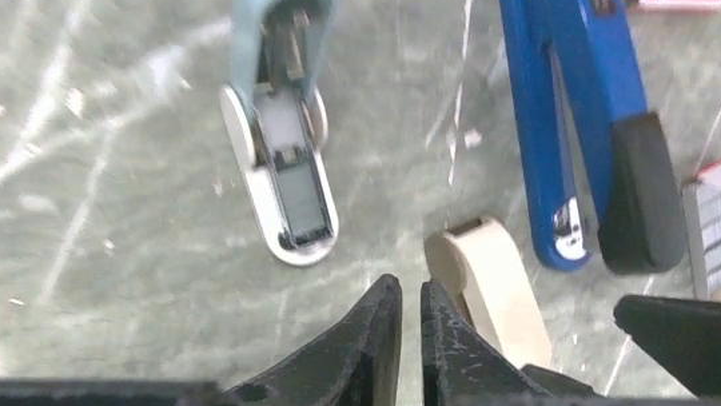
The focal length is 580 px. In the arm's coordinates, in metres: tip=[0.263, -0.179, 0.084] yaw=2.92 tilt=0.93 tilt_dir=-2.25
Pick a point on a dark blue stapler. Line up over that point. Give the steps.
Dark blue stapler: at (570, 52)
Where the gripper would land: (318, 252)
Gap right in the image ≈ 0.092 m
Gap up in the image ≈ 0.077 m
Image right, in the arm's axes = (cos(yaw), sin(yaw)) = (cos(2.92), sin(2.92)) = (-0.976, 0.220)
Image up, in the arm's axes = (-sin(yaw), cos(yaw)) = (-0.220, -0.976)
Move = gap right × image right + gap up × image up = 0.092 × (-0.976, 0.220) + 0.077 × (-0.220, -0.976) = (-0.107, -0.055) m
New position = tip + move = (0.263, -0.179) + (-0.107, -0.055) = (0.156, -0.234) m
Distance to move = √((-0.107)² + (-0.055)²) = 0.120 m
Lined up already (within 0.02 m)? 0.120 ≥ 0.02, so no
